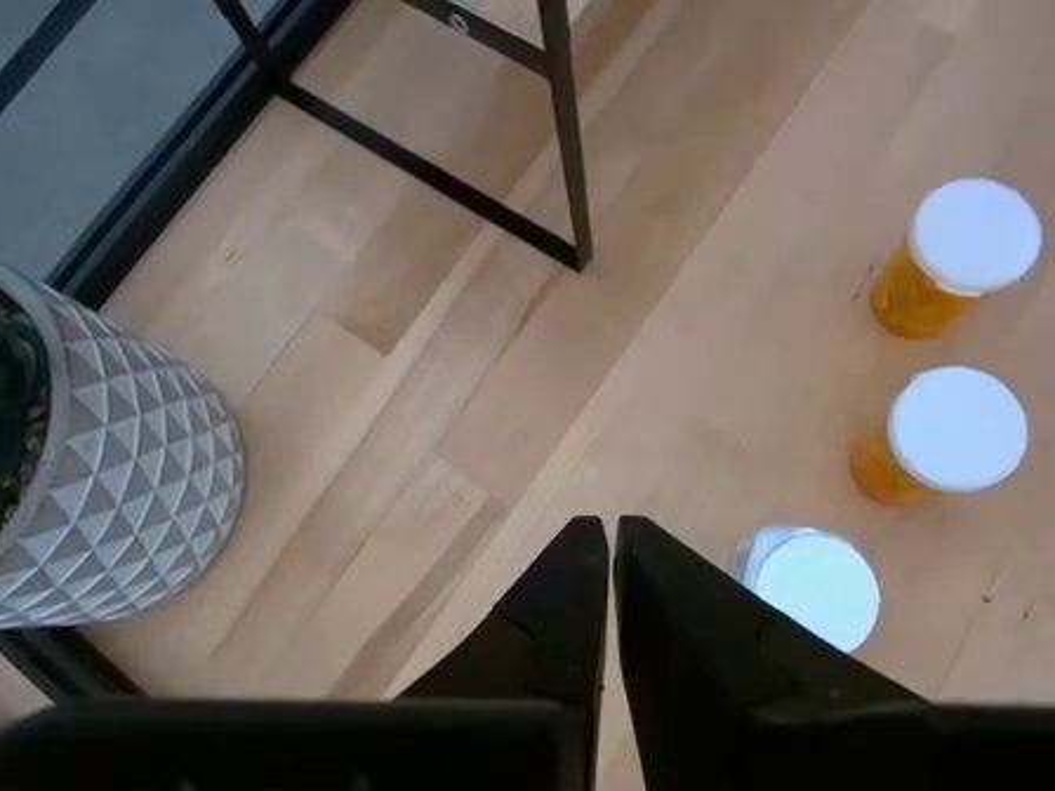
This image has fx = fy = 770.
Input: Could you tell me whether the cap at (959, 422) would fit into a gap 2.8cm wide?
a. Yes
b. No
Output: b
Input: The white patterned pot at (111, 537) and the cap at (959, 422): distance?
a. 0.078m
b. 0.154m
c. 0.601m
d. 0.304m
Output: d
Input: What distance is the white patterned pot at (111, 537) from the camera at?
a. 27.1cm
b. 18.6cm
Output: a
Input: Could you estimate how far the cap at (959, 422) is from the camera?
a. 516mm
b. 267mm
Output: b
